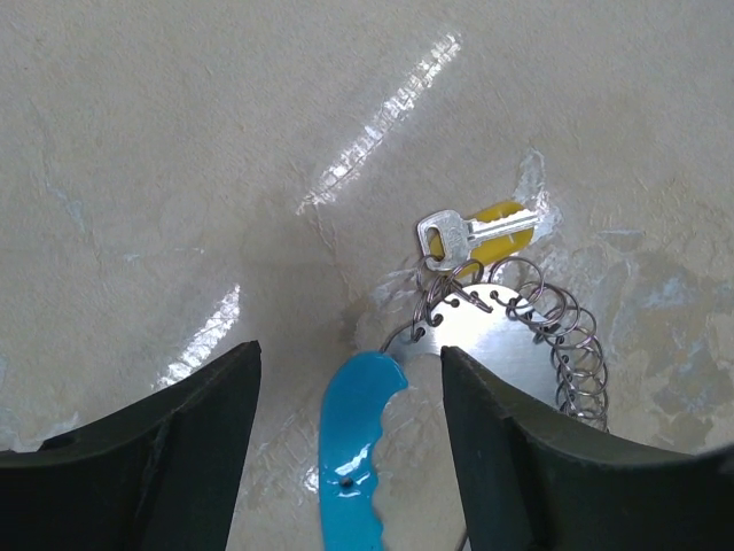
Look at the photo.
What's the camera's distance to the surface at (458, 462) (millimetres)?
125
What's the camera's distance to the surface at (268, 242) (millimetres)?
185
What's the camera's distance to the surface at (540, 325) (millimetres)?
203
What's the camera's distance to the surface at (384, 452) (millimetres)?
201
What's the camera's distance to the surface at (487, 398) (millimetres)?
97
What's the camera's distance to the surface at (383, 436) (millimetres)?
200
